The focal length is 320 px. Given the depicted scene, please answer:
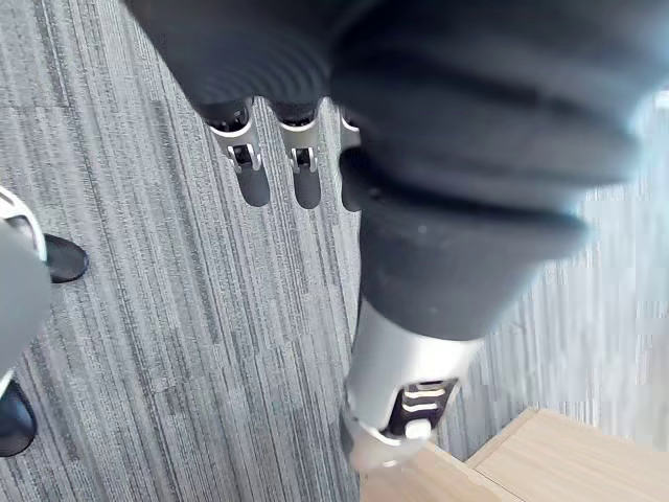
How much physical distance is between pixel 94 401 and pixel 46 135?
396mm

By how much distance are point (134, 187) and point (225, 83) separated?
1.733 feet

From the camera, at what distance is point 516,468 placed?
889 millimetres

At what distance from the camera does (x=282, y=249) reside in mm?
639

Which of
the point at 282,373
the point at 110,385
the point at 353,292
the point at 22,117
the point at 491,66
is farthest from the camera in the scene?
the point at 353,292

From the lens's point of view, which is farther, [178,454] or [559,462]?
[559,462]

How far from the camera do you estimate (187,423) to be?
56.7 centimetres

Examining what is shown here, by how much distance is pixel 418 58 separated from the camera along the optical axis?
39 millimetres

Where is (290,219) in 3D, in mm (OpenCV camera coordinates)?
(-110, -84, 643)

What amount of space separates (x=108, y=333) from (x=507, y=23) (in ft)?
2.021

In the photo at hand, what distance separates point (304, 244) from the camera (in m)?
0.666

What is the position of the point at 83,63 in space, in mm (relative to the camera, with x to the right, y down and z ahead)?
(-372, -281, 449)

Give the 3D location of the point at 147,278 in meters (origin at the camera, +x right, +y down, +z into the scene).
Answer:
(-0.319, 0.029, 0.517)

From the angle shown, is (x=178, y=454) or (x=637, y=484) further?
(x=637, y=484)

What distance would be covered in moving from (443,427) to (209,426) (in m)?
0.673

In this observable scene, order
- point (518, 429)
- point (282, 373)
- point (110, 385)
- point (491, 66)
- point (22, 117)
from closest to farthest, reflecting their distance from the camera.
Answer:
1. point (491, 66)
2. point (22, 117)
3. point (110, 385)
4. point (282, 373)
5. point (518, 429)

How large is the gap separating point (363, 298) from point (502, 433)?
4.042 feet

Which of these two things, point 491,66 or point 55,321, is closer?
point 491,66

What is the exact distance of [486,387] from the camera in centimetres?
104.3

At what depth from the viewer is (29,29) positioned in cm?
41.4

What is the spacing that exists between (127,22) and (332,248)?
1.650ft

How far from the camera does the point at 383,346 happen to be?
0.061 m

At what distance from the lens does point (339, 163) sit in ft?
0.198
